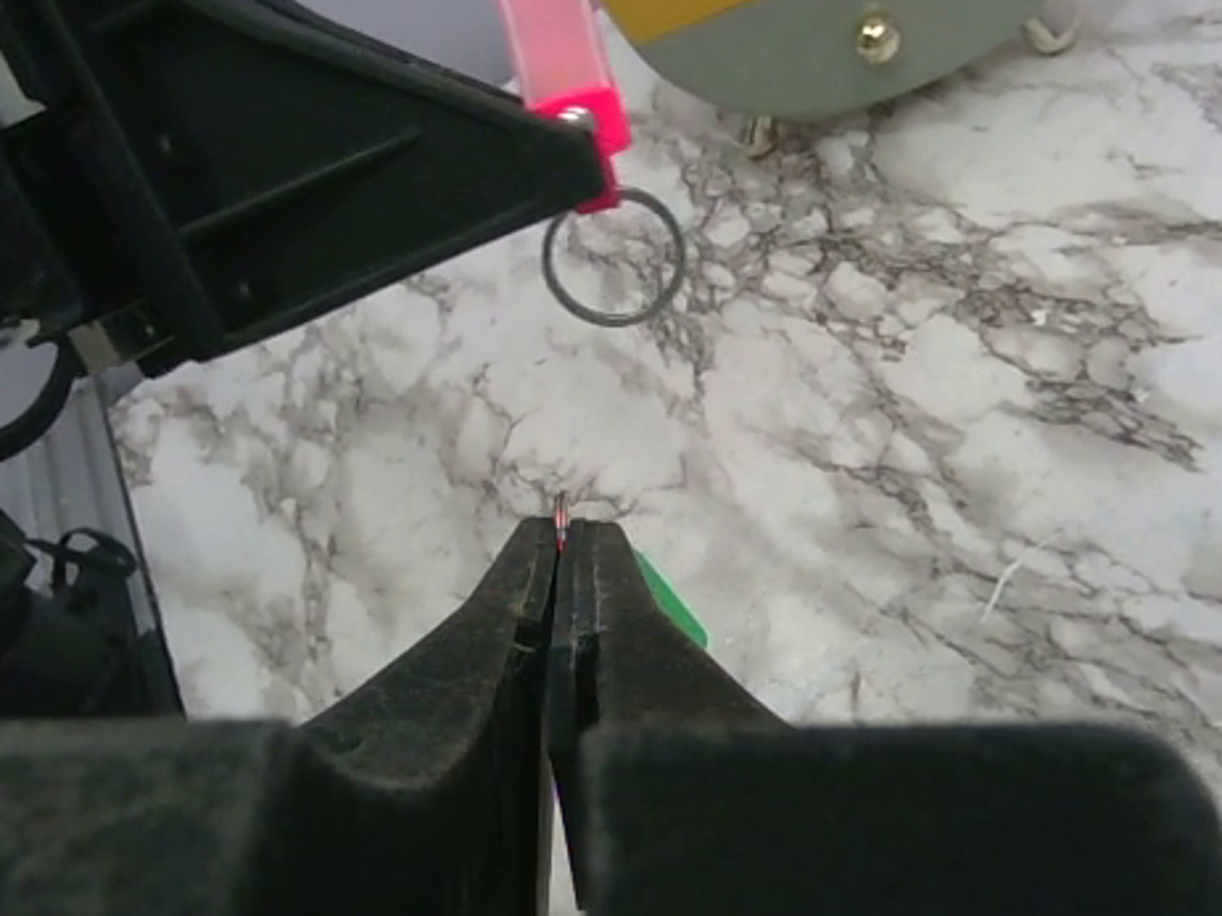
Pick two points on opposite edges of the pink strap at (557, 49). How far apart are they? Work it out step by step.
Actual span ≈ 1.7 cm
Opposite edges: (515, 63), (598, 36)
Span in pixels = sqrt((598 - 515)^2 + (63 - 36)^2) = 87 px
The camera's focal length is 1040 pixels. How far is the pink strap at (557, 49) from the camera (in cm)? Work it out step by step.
Depth = focal length * actual span / span in pixels = 1040 * 1.7 / 87 = 20.3 cm
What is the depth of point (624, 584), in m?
0.114
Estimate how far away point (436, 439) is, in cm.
53.9
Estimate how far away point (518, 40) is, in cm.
20.7
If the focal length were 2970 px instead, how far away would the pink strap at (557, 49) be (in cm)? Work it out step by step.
Depth = focal length * actual span / span in pixels = 2970 * 1.7 / 87 = 58.0 cm
